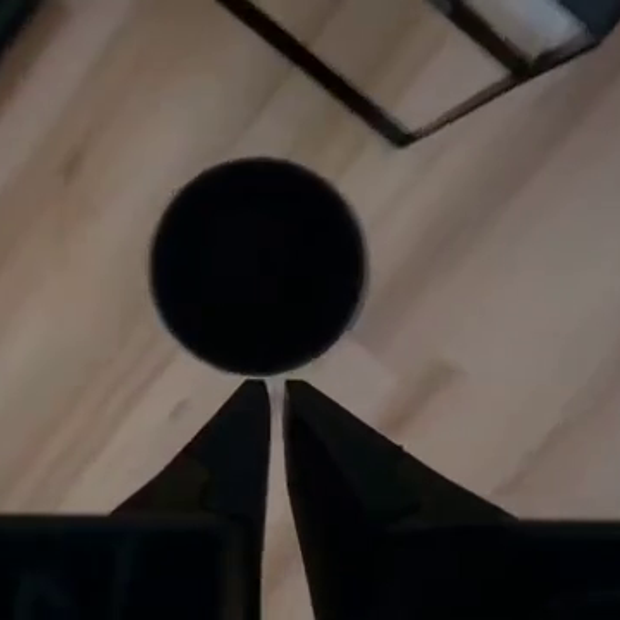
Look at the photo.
Fingertips to the black cup located at 288,317, what's the distance (m)? A rough figure will do.
Answer: 0.07 meters.
